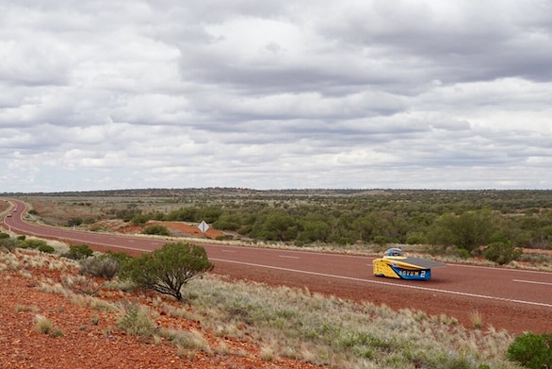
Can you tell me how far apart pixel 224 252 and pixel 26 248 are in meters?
10.1

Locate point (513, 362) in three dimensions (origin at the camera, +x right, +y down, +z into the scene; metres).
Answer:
(4.53, 3.39, 10.90)

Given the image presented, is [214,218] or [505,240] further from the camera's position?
[214,218]

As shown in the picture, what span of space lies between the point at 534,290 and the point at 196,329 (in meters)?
11.9

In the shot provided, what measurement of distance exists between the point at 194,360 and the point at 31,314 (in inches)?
160

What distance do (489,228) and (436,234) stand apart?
9.42 ft

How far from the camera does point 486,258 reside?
2584 centimetres

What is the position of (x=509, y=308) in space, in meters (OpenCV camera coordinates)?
(6.42, 3.40, 15.85)

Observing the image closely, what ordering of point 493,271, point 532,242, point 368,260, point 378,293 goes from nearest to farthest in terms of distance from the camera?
point 378,293 < point 493,271 < point 368,260 < point 532,242

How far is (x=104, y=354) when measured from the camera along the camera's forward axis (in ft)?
29.5

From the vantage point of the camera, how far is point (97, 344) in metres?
9.49

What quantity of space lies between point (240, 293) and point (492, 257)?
12.8 metres

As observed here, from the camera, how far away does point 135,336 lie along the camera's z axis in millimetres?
10141

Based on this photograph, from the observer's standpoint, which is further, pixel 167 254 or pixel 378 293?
pixel 378 293

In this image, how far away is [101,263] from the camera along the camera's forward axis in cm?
1876

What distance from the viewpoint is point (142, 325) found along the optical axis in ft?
34.8

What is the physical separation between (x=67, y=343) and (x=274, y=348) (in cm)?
355

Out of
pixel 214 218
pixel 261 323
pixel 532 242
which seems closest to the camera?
pixel 261 323

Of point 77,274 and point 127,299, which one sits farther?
point 77,274

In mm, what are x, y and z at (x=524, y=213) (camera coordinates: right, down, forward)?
(27572, 3260, 64416)

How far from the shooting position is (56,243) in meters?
36.6

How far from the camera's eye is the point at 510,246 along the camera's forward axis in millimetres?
25707

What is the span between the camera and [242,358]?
31.1ft
